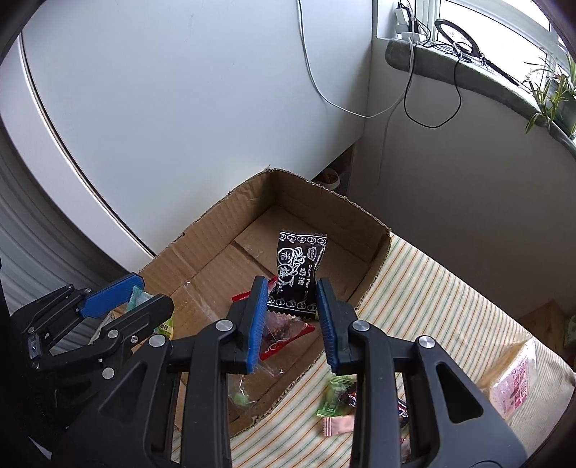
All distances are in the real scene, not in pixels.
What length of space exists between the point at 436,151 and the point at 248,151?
0.467 m

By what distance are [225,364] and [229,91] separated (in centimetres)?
27.6

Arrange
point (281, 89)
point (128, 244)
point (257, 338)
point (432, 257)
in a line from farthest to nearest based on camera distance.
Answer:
point (432, 257) → point (281, 89) → point (128, 244) → point (257, 338)

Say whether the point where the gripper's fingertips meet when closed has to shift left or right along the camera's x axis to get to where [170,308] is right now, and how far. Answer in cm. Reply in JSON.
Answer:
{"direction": "left", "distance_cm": 7.7}

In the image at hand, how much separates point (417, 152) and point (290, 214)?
442 mm

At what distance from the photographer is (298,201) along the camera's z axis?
266 mm

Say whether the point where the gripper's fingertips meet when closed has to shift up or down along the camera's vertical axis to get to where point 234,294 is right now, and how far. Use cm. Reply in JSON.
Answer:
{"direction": "down", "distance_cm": 3.6}

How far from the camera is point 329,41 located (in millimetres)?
288

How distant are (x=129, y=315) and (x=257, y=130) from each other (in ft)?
0.952

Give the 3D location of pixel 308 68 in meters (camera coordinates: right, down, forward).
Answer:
(0.032, -0.265, 0.301)

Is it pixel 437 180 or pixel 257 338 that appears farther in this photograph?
pixel 437 180

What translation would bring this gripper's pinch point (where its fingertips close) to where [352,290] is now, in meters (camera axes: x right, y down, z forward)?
(0.065, 0.029, 0.091)

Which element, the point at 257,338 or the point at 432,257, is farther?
the point at 432,257

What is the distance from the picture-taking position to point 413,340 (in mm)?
184

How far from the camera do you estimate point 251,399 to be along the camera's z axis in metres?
0.159

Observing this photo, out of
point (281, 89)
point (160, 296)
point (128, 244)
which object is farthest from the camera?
point (281, 89)

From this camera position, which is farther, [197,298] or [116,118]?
[197,298]

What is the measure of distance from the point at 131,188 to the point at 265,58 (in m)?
0.235

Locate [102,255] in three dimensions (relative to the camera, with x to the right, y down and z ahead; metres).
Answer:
(-0.235, 0.035, 0.204)

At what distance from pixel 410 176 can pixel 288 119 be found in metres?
0.420

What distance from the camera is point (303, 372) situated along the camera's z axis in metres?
0.130

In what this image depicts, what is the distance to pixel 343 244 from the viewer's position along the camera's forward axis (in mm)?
251

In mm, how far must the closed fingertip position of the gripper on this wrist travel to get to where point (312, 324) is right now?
98

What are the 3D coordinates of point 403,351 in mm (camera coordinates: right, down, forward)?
(41, 45, 64)

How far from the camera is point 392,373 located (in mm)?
50

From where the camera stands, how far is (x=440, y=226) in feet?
1.919

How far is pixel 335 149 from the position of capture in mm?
528
